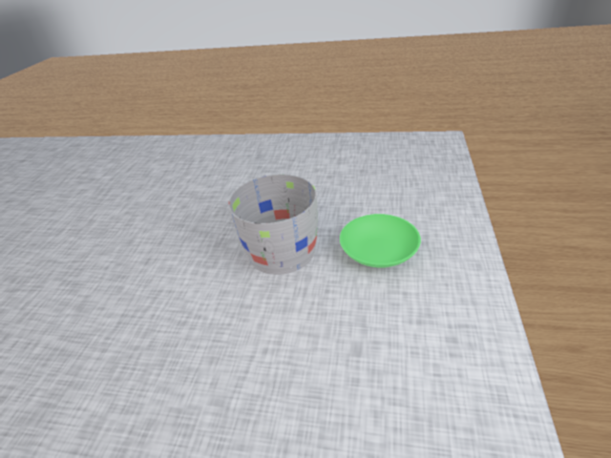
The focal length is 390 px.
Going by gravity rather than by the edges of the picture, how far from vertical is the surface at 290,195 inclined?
approximately 4 deg
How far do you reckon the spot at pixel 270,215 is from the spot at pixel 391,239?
approximately 20.5cm
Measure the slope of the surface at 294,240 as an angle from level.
approximately 86 deg
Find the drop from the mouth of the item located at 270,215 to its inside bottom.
approximately 10.1cm
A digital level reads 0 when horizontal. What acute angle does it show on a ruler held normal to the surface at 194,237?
approximately 90 deg
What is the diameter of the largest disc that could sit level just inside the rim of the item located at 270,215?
approximately 12.7cm
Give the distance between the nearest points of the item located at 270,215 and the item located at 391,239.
approximately 3.5cm
